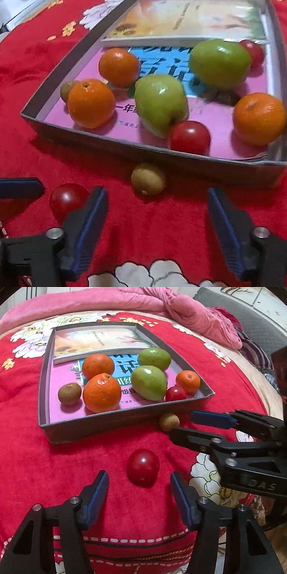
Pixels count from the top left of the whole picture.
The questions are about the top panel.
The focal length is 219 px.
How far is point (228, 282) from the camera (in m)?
0.104
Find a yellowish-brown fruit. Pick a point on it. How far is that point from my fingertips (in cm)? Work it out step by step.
Where the fingertips would meet: at (160, 193), depth ≈ 12.9 cm
Yellowish-brown fruit: at (148, 178), depth ≈ 13.9 cm
Forward = object depth − fingertip depth = 13.9 − 12.9 = 1.0 cm
Right of the fingertips ≈ -0.8 cm
Down from the fingertips ≈ -0.7 cm
Straight-line distance = √(forward² + right² + down²) = √(1.0² + (-0.8)² + (-0.7)²) = 1.5 cm
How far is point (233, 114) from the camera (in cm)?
14.3
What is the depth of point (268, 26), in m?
0.226
